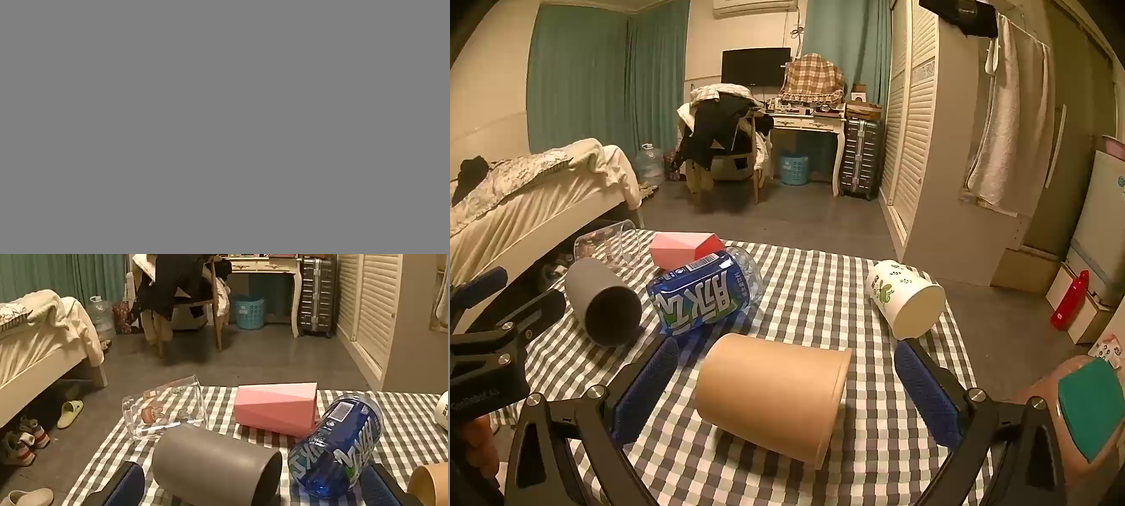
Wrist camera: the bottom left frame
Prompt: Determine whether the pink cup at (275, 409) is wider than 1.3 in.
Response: Yes

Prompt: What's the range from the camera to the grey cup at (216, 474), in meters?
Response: 0.19 m

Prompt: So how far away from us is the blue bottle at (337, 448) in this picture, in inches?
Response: 8 in

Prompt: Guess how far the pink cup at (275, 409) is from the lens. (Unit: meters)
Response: 0.30 m

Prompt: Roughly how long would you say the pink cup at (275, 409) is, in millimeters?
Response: 100 mm

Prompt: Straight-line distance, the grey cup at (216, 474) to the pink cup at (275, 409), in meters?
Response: 0.13 m

